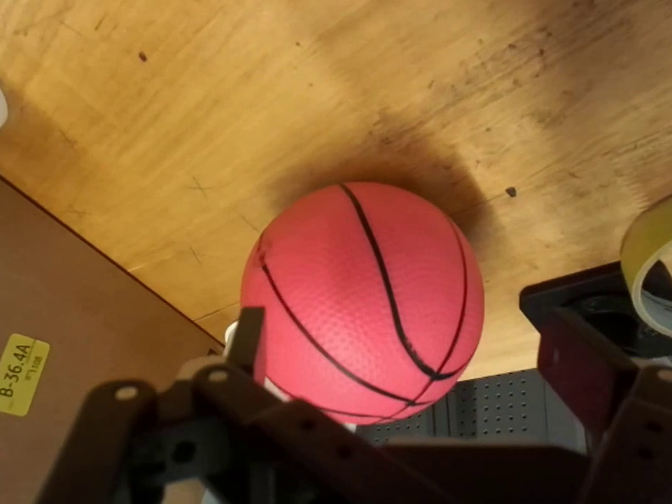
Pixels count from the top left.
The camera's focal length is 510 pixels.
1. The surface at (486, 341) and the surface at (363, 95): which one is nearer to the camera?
Looks like the surface at (363, 95).
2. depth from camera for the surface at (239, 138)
Looks like 27.5 centimetres.
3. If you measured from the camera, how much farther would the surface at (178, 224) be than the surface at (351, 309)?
13.8 centimetres behind.
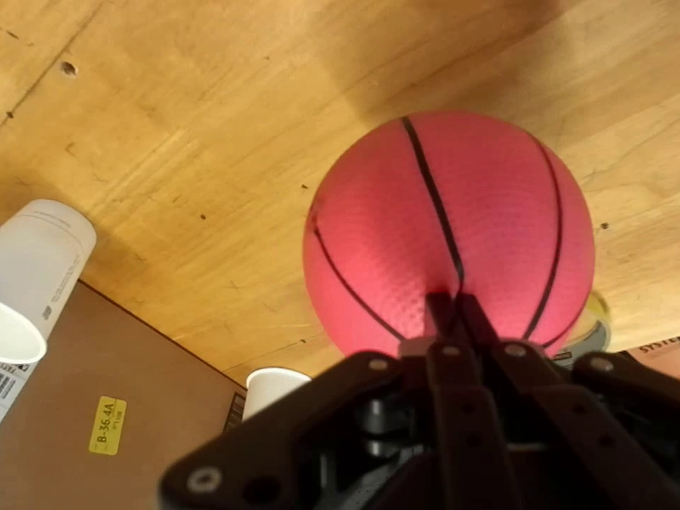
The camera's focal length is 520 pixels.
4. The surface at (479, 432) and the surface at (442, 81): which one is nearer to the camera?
Looks like the surface at (479, 432).
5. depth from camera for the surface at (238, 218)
Looks like 40.6 centimetres.
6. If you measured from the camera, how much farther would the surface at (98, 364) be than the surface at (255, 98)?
15.2 centimetres behind.
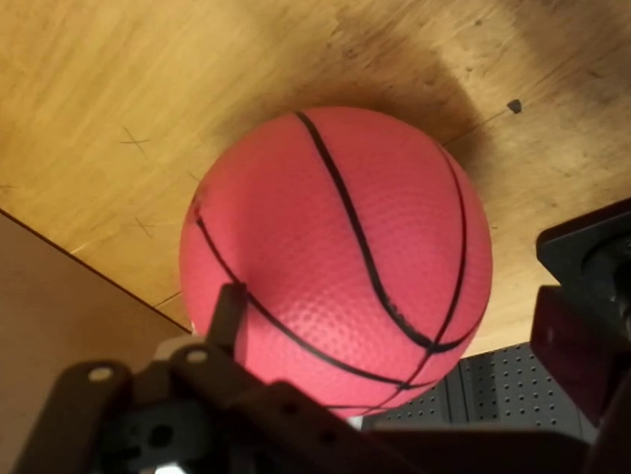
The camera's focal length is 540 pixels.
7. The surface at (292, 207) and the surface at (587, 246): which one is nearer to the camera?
Looks like the surface at (292, 207).
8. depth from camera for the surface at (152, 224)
Looks like 31.6 centimetres.
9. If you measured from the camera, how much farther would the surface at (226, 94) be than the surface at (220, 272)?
6.4 centimetres behind.
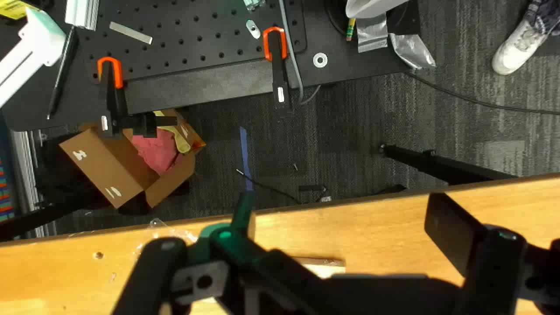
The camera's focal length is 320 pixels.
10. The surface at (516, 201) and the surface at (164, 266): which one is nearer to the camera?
Looks like the surface at (164, 266).
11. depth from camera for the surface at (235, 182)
Looks like 124.1 centimetres.
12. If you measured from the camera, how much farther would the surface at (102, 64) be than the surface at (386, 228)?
8.1 centimetres behind.
